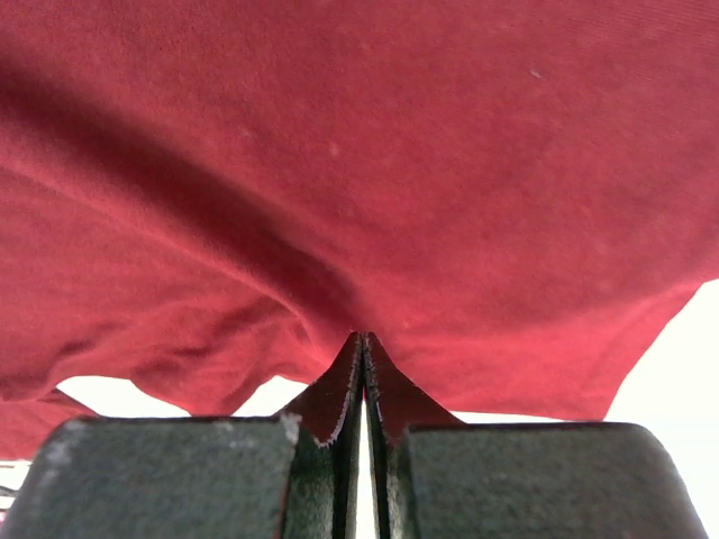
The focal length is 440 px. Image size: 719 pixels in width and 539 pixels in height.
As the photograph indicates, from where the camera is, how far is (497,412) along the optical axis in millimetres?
254

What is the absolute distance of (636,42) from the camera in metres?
0.101

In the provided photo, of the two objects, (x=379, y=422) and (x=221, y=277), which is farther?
(x=221, y=277)

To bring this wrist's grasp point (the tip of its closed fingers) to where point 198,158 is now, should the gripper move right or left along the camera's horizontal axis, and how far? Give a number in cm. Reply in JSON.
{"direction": "left", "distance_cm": 4.9}

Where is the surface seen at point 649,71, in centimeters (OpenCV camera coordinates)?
(6.8, -5.0, 10.6)

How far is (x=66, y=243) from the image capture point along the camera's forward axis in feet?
0.532

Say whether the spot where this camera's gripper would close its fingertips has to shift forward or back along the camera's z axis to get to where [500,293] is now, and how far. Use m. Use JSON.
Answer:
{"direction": "forward", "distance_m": 0.026}

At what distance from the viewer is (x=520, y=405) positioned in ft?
0.814

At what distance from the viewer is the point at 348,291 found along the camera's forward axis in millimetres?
176

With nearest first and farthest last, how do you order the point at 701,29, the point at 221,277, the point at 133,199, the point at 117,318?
the point at 701,29 < the point at 133,199 < the point at 221,277 < the point at 117,318

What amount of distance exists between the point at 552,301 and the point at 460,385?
0.259 feet

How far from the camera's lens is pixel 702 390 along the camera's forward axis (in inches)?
9.58

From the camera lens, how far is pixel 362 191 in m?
0.138

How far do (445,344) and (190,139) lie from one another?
0.452 ft

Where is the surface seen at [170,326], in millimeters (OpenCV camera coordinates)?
(-91, 23, 201)

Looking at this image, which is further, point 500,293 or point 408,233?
point 500,293

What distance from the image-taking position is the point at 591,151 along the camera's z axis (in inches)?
4.88

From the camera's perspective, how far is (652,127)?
4.63 inches

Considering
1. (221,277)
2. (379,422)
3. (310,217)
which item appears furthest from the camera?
(221,277)

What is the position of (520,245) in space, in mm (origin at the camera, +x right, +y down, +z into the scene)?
(53, -11, 154)

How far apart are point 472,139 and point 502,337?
10.7cm

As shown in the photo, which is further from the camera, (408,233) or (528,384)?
(528,384)

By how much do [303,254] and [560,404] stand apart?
0.174m

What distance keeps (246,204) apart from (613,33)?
11.0cm

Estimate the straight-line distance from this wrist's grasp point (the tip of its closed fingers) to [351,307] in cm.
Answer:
3.3

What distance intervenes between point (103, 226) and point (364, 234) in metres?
0.092

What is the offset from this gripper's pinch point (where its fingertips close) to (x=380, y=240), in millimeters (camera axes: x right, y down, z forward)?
(5, -30, 6)
